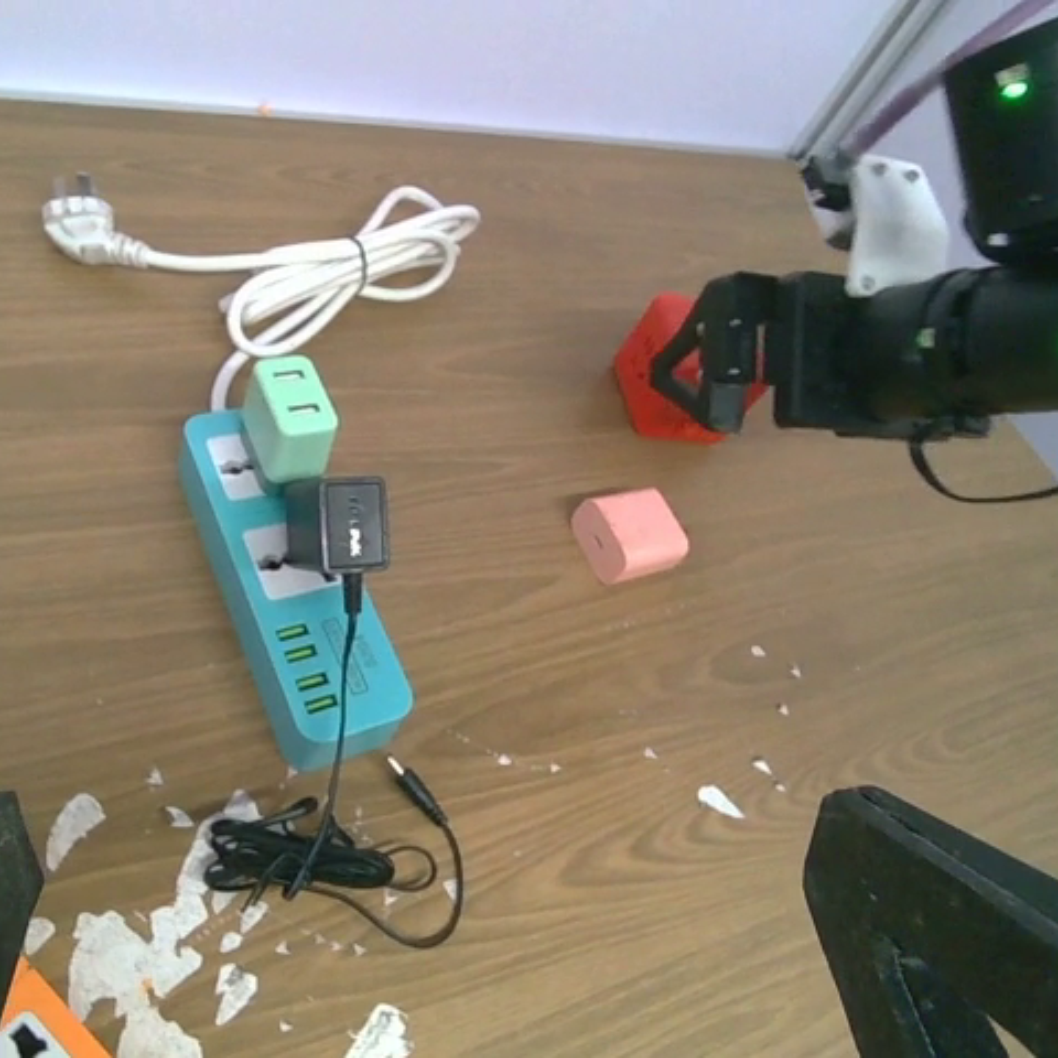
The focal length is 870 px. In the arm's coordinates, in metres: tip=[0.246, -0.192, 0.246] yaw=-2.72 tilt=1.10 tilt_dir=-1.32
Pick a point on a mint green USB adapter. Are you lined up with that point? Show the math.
Mint green USB adapter: at (287, 413)
Going straight down, the gripper lands at: (187, 1049)
Gap right in the image ≈ 0.000 m
Gap up in the image ≈ 0.209 m
Image right, in the arm's axes = (cos(yaw), sin(yaw)) = (cos(-2.72), sin(-2.72)) = (-0.912, -0.409)
Image up, in the arm's axes = (-sin(yaw), cos(yaw)) = (0.409, -0.912)
Move = gap right × image right + gap up × image up = 0.000 × (-0.912, -0.409) + 0.209 × (0.409, -0.912) = (0.085, -0.191) m
Target = tip + move = (0.246, -0.192) + (0.085, -0.191) = (0.331, -0.383) m
Length of the move = √(0.085² + (-0.191)²) = 0.209 m
Lined up (within 0.02 m)? 0.209 ≥ 0.02, so no
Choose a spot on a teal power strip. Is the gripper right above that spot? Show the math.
Teal power strip: at (287, 611)
Going straight down, the gripper lands at: (187, 1049)
Gap right in the image ≈ 0.014 m
Gap up in the image ≈ 0.149 m
Image right, in the arm's axes = (cos(yaw), sin(yaw)) = (cos(-2.72), sin(-2.72)) = (-0.912, -0.409)
Image up, in the arm's axes = (-sin(yaw), cos(yaw)) = (0.409, -0.912)
Move = gap right × image right + gap up × image up = 0.014 × (-0.912, -0.409) + 0.149 × (0.409, -0.912) = (0.048, -0.142) m
Target = tip + move = (0.246, -0.192) + (0.048, -0.142) = (0.294, -0.334) m
Length of the move = √(0.048² + (-0.142)²) = 0.150 m
Lined up (within 0.02 m)? 0.150 ≥ 0.02, so no
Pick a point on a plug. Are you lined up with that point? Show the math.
Plug: at (76, 214)
Going straight down, the gripper lands at: (187, 1049)
Gap right in the image ≈ -0.111 m
Gap up in the image ≈ 0.357 m
Image right, in the arm's axes = (cos(yaw), sin(yaw)) = (cos(-2.72), sin(-2.72)) = (-0.912, -0.409)
Image up, in the arm's axes = (-sin(yaw), cos(yaw)) = (0.409, -0.912)
Move = gap right × image right + gap up × image up = -0.111 × (-0.912, -0.409) + 0.357 × (0.409, -0.912) = (0.247, -0.280) m
Target = tip + move = (0.246, -0.192) + (0.247, -0.280) = (0.493, -0.472) m
Length of the move = √(0.247² + (-0.280)²) = 0.373 m
Lined up (within 0.02 m)? 0.373 ≥ 0.02, so no
